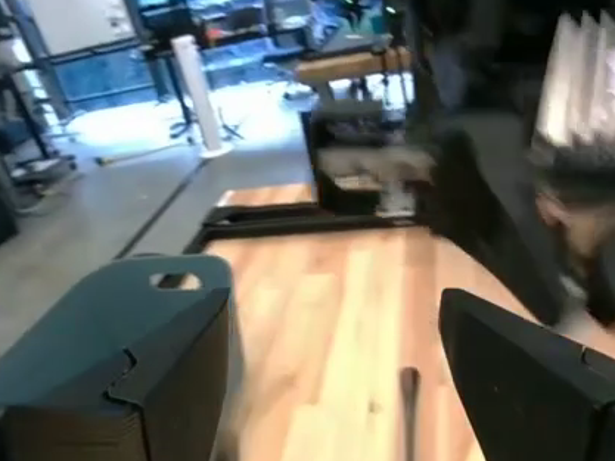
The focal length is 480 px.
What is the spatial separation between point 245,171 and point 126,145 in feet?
4.87

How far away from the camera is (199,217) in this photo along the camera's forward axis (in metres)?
2.65

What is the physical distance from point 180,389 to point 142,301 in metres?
0.48

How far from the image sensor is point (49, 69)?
15.298 ft

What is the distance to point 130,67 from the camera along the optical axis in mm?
4632

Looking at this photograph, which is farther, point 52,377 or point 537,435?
point 52,377

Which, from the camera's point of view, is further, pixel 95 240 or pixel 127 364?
pixel 95 240

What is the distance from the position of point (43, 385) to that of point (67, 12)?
5013 mm

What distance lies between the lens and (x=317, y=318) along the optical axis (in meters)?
0.55

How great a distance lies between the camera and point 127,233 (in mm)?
2675

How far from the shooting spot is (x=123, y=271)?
0.51 meters

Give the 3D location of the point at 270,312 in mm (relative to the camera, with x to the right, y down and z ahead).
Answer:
(-45, 99, 575)

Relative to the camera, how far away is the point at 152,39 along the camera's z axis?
3.58 meters

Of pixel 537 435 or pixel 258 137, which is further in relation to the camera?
pixel 258 137

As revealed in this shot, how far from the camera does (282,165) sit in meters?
3.06

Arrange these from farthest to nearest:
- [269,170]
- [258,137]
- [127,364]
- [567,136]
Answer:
[258,137]
[269,170]
[567,136]
[127,364]

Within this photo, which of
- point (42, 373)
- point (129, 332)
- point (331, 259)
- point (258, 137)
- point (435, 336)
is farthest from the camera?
point (258, 137)

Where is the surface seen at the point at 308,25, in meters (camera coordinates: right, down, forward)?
(0.008, -1.619, 3.752)

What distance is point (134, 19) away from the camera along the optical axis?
14.353ft

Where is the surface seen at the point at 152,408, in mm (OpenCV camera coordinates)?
(-20, 23, 61)

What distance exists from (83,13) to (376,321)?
497.9cm

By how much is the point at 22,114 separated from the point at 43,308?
229.7 cm

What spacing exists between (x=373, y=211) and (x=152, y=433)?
2.153ft
